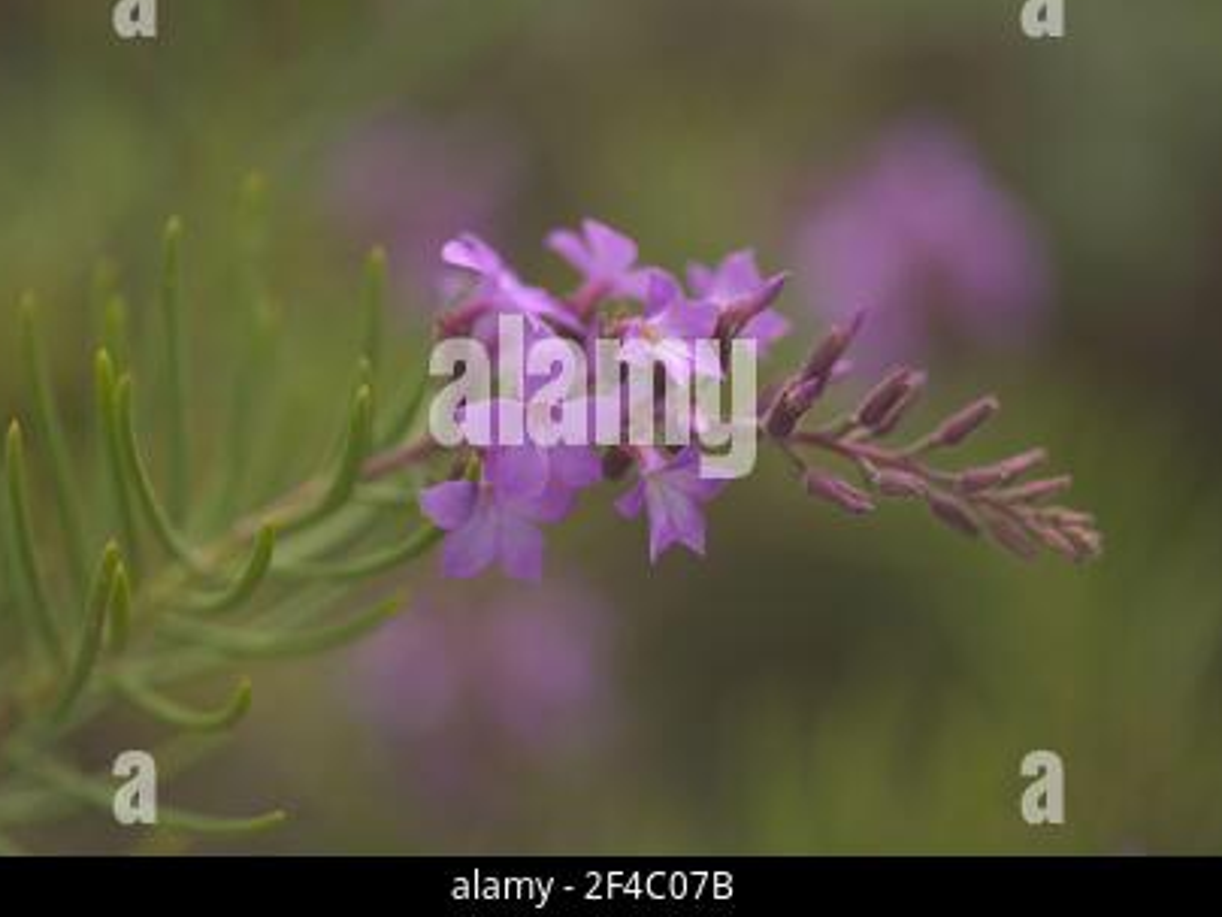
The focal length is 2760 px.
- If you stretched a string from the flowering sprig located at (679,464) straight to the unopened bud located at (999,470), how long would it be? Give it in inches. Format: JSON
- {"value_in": 1.0}
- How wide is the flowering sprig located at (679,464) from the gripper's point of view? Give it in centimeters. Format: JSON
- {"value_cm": 2.3}
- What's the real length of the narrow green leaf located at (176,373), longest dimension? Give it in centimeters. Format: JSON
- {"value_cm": 2.5}
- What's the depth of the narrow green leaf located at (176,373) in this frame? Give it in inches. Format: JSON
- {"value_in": 9.1}
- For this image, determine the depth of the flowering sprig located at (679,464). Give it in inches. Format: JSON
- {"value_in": 8.1}
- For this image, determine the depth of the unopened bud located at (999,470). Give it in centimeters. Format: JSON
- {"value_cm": 21.2}
